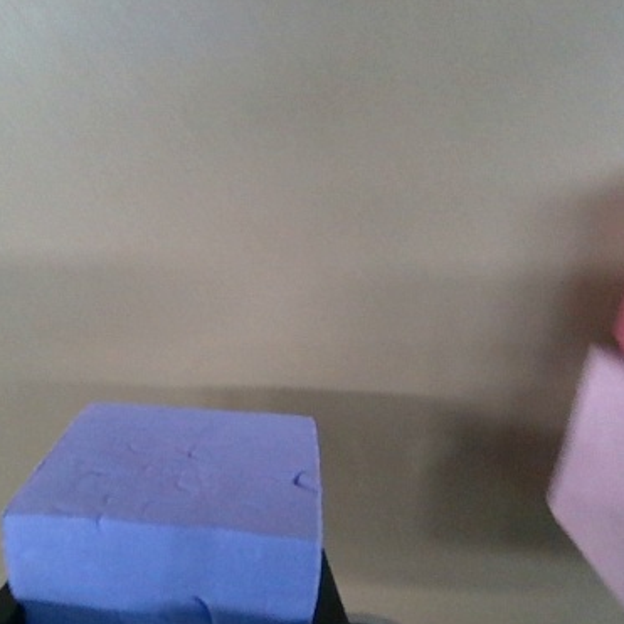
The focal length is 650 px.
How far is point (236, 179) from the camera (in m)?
0.204
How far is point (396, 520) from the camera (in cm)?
23.6
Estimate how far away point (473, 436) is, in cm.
22.4
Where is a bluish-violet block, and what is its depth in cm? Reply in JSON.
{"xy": [163, 535], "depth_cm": 11.8}
